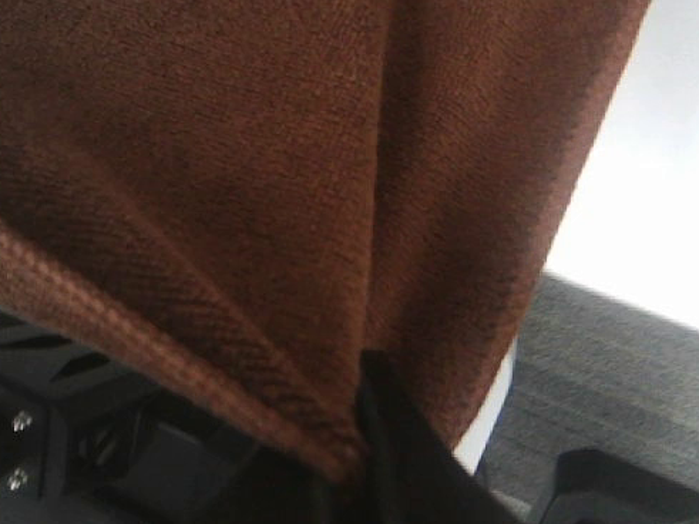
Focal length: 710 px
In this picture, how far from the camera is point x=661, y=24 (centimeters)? 22.5 cm.
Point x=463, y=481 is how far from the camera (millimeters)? It's about 81 mm away.
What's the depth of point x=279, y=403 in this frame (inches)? About 3.7 in.
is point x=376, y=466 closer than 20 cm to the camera yep
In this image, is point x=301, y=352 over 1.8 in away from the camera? yep
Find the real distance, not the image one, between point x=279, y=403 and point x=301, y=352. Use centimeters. approx 1.8 cm
